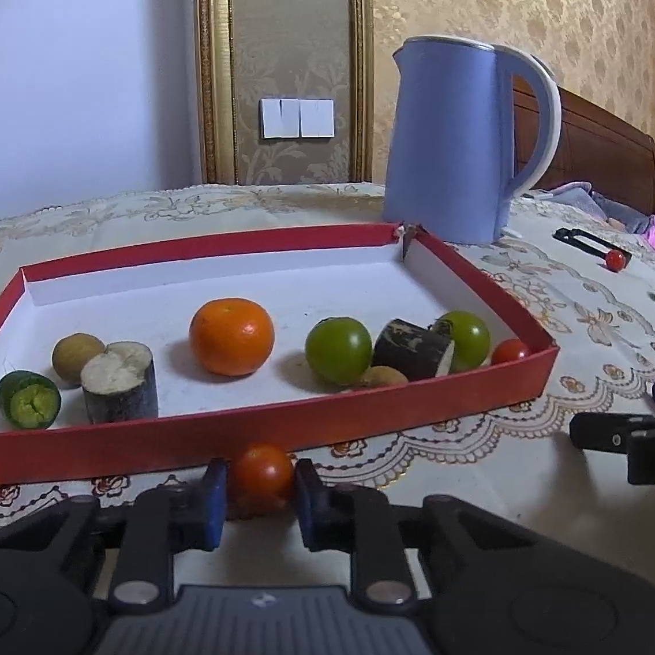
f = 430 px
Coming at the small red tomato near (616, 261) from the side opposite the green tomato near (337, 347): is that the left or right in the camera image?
right

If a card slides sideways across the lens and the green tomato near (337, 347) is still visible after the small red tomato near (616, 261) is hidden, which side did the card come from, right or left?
right

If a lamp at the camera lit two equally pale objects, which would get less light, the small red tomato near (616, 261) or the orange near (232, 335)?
the small red tomato

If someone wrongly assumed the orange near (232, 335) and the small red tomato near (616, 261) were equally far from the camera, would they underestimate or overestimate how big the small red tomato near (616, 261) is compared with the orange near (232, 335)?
underestimate

